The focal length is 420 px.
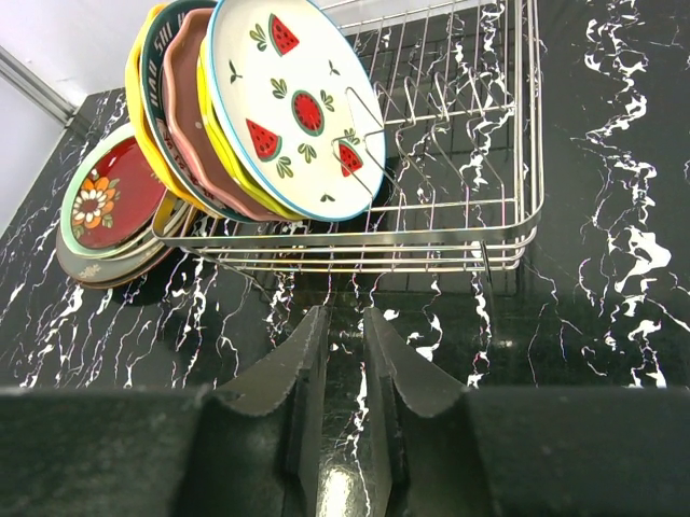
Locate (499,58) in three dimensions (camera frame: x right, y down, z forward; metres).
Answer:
(0.167, -0.228, 0.466)

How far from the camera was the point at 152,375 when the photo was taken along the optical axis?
1.397 feet

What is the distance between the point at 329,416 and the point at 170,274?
0.261 m

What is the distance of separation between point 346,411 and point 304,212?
164 mm

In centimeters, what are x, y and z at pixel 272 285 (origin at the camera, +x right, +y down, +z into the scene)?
(-7.7, 2.3, 42.5)

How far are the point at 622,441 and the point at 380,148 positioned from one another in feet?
1.395

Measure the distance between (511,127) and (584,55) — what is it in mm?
113

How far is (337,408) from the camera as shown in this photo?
344 mm

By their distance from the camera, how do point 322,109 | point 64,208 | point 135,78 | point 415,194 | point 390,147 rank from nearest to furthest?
point 135,78 → point 322,109 → point 415,194 → point 390,147 → point 64,208

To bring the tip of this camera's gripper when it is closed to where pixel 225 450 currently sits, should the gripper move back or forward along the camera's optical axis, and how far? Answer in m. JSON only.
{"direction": "back", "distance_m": 0.106}

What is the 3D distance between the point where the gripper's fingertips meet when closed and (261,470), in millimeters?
95

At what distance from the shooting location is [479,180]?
15.75 inches

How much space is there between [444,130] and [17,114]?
0.774 m

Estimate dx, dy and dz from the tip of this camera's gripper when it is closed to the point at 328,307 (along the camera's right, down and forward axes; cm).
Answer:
(-1.8, 2.2, 24.3)

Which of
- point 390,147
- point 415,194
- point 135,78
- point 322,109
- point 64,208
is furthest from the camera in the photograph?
point 64,208

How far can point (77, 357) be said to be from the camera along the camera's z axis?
47.4 cm

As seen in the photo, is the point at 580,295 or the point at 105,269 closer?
the point at 580,295

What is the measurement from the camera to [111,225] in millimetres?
487

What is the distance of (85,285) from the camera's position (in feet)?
1.589

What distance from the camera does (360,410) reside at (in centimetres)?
33.7

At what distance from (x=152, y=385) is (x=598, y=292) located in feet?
1.351

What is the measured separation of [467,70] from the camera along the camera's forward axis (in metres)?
0.474

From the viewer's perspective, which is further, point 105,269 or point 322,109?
point 105,269

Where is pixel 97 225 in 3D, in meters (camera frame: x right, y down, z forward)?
(-0.299, -0.045, 0.498)

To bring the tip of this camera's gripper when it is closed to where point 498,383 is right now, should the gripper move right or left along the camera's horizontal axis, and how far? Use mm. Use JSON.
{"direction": "right", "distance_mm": 112}

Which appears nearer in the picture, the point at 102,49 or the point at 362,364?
the point at 362,364

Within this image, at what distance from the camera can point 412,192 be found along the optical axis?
422mm
